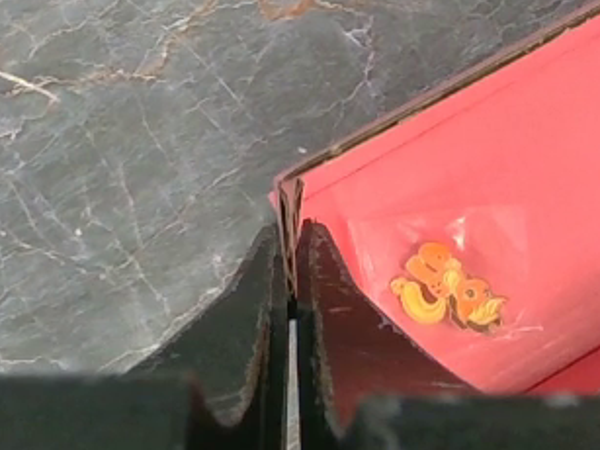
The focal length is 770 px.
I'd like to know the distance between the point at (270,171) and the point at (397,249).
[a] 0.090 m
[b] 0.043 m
[b] 0.043 m
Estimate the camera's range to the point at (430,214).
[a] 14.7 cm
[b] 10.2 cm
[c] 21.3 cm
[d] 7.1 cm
[c] 21.3 cm
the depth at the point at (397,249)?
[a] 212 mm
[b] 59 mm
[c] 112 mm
[a] 212 mm
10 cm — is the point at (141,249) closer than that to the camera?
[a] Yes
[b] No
[b] No
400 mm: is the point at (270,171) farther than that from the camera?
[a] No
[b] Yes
[a] No
